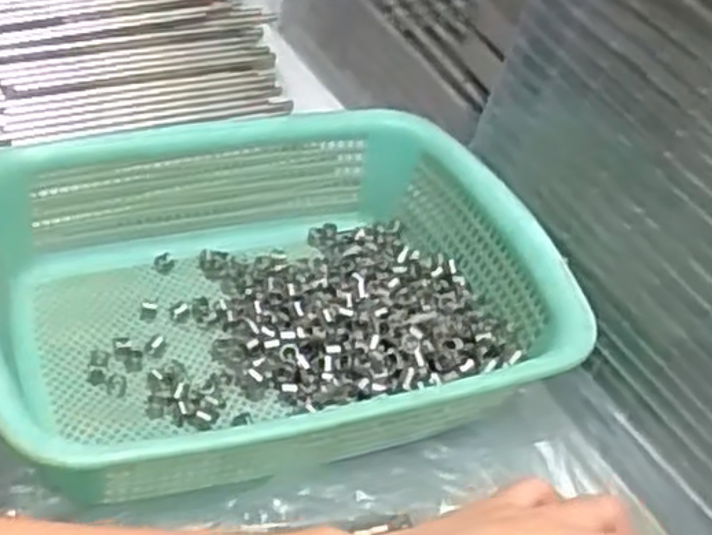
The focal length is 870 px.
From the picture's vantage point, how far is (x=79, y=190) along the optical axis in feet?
1.616

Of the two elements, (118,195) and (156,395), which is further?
(118,195)

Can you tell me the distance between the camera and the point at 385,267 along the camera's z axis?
0.532 meters

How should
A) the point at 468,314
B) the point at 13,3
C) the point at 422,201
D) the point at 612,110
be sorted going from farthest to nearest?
1. the point at 13,3
2. the point at 422,201
3. the point at 468,314
4. the point at 612,110

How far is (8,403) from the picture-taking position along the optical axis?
34.4 centimetres

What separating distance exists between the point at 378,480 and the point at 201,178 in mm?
211

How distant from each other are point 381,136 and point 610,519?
28.7 cm

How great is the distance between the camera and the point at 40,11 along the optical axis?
694mm

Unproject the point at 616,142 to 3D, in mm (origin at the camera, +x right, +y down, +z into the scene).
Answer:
(123, -58, 449)

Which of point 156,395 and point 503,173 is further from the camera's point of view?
point 503,173

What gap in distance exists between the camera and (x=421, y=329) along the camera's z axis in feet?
1.599

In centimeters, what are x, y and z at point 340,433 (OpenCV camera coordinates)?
(-0.9, 8.6, 44.3)

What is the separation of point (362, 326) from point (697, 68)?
197 millimetres

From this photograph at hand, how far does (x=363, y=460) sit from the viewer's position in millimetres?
443

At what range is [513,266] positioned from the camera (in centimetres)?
49.8

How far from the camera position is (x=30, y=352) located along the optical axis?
454 millimetres

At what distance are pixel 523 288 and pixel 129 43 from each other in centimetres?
38.0

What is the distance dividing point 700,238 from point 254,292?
0.230 meters

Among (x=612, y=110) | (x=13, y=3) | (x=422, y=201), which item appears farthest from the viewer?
(x=13, y=3)

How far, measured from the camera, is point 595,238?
471 mm

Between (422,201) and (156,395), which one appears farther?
(422,201)

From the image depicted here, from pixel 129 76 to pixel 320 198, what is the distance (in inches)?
8.19

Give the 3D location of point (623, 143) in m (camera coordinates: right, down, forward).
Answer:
(0.125, -0.057, 0.445)
